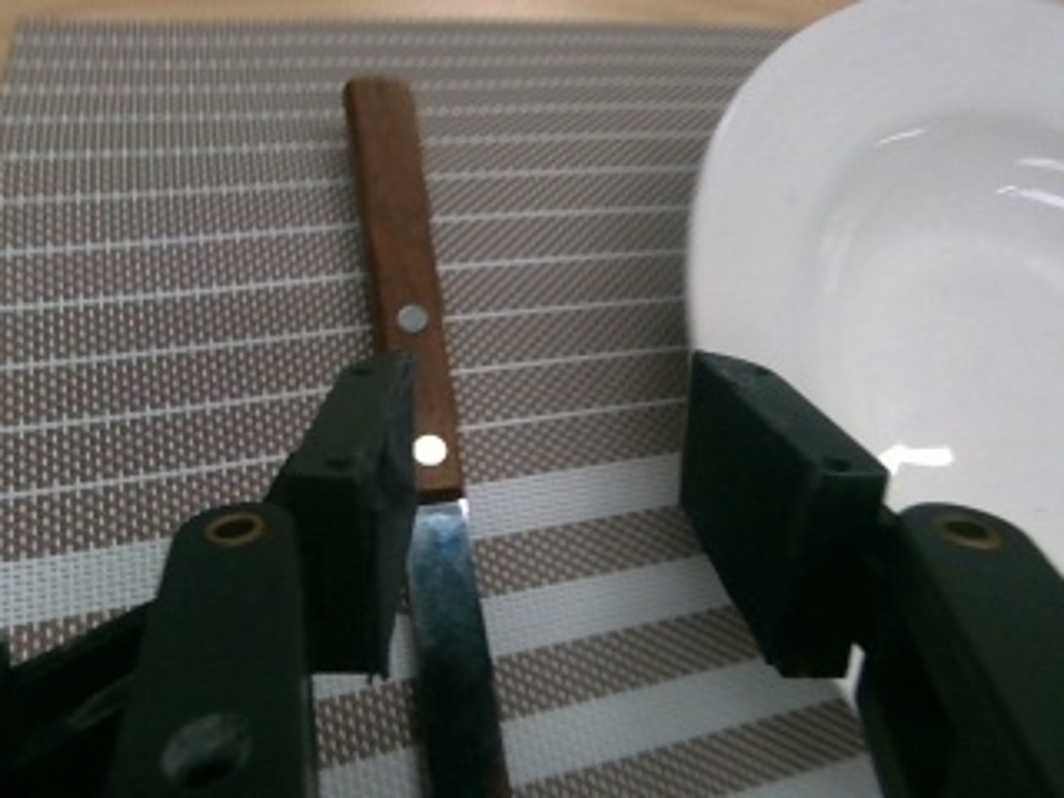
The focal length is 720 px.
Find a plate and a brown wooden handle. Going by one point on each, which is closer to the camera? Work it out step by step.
Plate: at (939, 251), depth ~ 18.8 cm
Brown wooden handle: at (407, 284), depth ~ 15.6 cm
Comparison: 15.6 < 18.8
Closer: brown wooden handle
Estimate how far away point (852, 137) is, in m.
0.171
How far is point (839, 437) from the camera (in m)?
0.081
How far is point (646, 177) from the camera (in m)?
0.193
